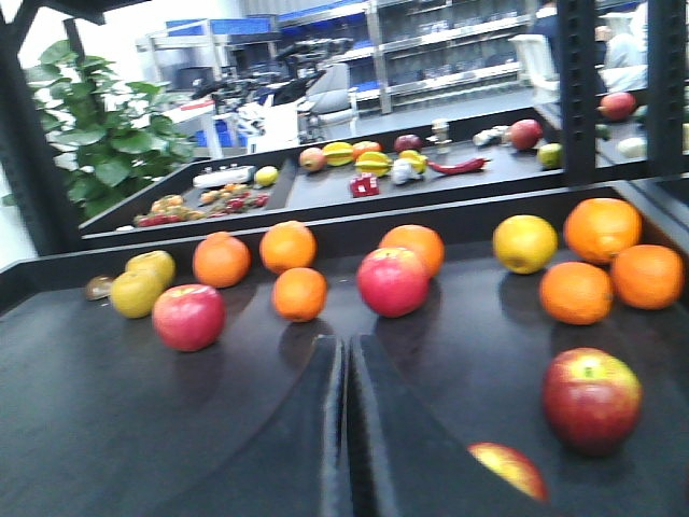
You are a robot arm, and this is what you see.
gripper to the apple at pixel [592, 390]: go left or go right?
Going by the photo, right.
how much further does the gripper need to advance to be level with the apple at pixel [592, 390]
That'd be 24.3 centimeters.
